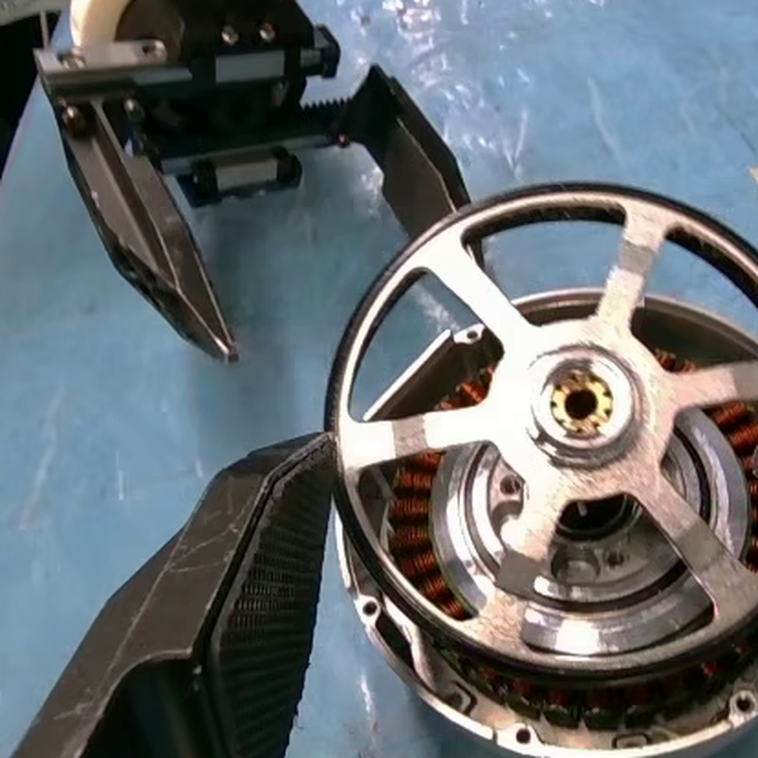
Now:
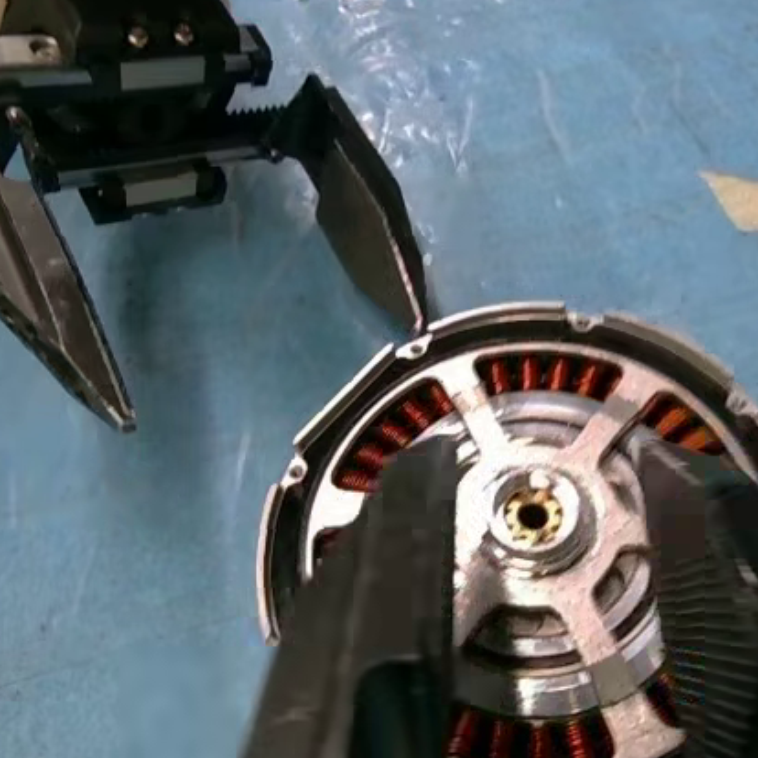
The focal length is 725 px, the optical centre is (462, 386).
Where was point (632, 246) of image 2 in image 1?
hidden
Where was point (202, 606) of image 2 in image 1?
hidden
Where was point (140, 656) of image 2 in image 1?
hidden
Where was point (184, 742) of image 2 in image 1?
hidden
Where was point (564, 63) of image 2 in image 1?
[614, 70]
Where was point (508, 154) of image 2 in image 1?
[562, 158]
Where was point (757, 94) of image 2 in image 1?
out of view
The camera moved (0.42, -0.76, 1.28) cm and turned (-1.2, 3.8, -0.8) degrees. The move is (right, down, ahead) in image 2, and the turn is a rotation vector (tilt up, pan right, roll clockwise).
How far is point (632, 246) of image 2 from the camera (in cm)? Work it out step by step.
Same point in image 1: hidden, so can't triangulate
Estimated depth ≈ 19.7 cm
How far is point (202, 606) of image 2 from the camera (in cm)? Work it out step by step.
Same point in image 1: hidden, so can't triangulate
Estimated depth ≈ 15.2 cm
